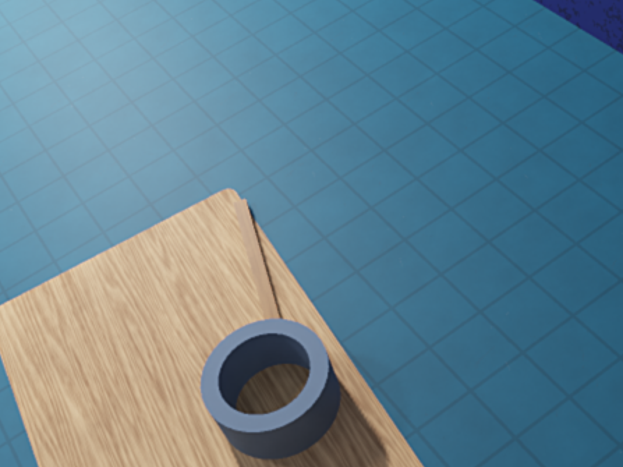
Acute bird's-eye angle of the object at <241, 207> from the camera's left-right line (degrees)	76
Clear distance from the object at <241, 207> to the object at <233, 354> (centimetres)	0.5
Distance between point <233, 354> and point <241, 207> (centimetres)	20.5
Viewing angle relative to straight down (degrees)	43
